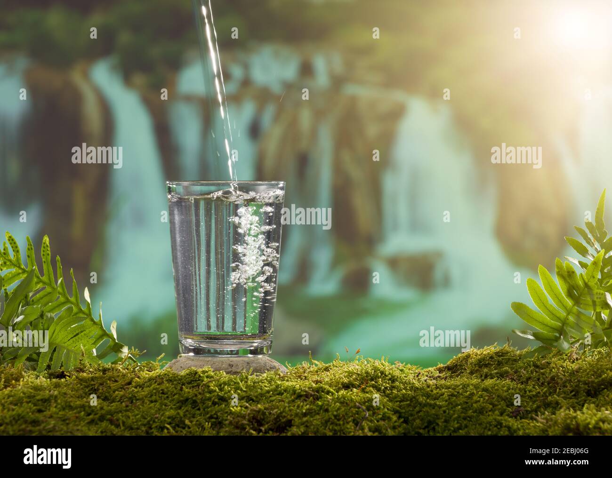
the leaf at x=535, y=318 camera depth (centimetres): 61.9
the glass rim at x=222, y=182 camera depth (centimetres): 58.3
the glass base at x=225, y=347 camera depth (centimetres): 60.0
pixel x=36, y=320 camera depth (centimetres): 62.5
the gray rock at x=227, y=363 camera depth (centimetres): 59.4
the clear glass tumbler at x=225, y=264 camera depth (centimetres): 60.0
